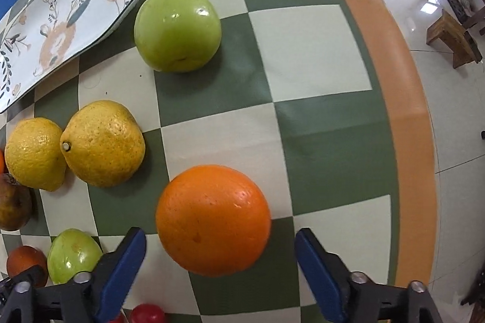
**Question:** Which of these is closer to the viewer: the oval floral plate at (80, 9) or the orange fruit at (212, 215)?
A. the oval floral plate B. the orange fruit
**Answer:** B

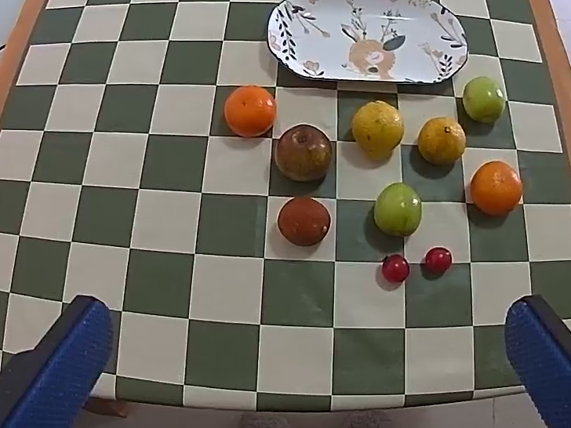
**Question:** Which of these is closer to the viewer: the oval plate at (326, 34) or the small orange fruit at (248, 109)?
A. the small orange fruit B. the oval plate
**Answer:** A

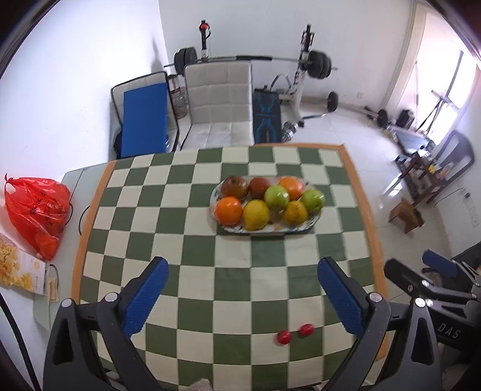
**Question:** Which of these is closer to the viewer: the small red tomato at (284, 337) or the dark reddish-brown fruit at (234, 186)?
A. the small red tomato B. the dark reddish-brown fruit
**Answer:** A

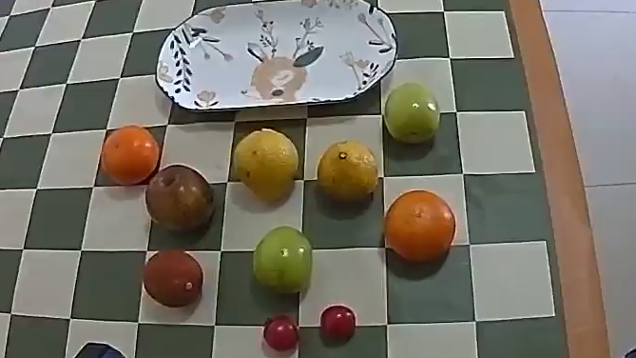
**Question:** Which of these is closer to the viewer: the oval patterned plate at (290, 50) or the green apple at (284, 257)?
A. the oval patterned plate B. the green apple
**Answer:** B

